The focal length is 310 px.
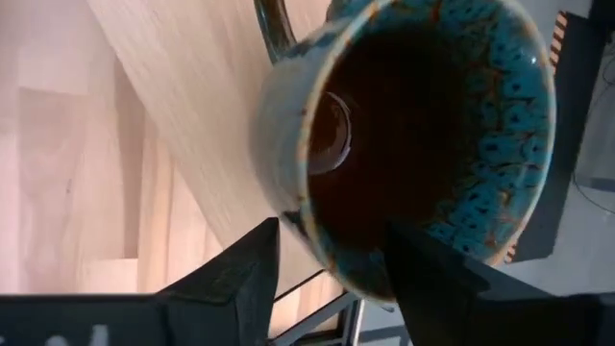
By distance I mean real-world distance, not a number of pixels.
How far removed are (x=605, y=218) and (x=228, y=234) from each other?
2523 millimetres

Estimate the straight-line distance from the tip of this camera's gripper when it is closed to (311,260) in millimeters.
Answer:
123

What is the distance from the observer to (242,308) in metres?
0.062

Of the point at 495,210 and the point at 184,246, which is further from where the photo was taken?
the point at 184,246

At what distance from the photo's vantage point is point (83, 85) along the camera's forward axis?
26.5cm

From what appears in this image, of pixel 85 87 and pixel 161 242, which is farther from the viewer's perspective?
pixel 161 242

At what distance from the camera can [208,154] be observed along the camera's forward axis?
179 millimetres

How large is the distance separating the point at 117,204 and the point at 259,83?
0.677ft

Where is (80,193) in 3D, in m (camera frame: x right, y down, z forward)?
(-0.204, 0.017, 0.280)

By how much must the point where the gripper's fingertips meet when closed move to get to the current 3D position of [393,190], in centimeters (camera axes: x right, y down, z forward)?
(2.8, -1.2, 2.6)

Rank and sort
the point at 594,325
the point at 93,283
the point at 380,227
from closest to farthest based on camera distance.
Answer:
the point at 594,325
the point at 380,227
the point at 93,283

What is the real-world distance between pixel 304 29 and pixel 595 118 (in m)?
2.270

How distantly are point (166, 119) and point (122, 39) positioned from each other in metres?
0.042

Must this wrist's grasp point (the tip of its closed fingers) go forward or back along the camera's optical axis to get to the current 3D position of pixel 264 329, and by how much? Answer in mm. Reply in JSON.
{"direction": "back", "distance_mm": 28}

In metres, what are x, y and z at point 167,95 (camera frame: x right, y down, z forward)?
(-0.072, -0.042, 0.163)

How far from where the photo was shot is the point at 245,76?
6.96 inches

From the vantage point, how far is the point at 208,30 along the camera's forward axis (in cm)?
16.4

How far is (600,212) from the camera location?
1.833 m

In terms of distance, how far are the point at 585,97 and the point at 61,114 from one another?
2.261m

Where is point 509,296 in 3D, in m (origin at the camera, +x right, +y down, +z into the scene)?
(0.038, 0.022, 0.057)

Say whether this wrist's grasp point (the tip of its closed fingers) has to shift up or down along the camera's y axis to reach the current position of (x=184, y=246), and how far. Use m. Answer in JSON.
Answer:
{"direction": "down", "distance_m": 0.057}

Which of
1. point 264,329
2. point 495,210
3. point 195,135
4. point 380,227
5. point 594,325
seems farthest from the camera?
point 195,135

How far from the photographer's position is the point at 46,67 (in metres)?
0.254

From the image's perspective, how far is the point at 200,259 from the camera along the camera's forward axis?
1.104 feet

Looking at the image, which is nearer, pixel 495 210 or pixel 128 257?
pixel 495 210

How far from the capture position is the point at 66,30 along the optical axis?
0.254 meters
